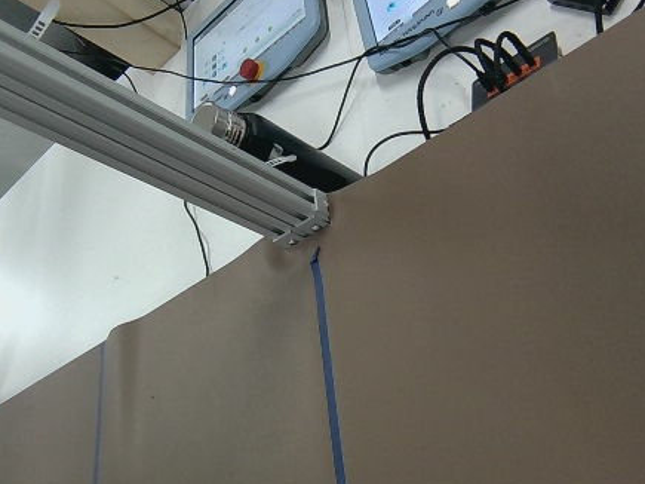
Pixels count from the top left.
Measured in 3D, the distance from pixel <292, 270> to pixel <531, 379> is 28 centimeters.
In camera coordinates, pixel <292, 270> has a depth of 69 centimeters.
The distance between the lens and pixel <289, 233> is 67 centimeters.
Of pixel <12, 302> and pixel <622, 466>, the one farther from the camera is pixel <12, 302>.
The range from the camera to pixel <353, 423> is 57 centimeters.
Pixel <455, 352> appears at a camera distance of 53 centimeters.
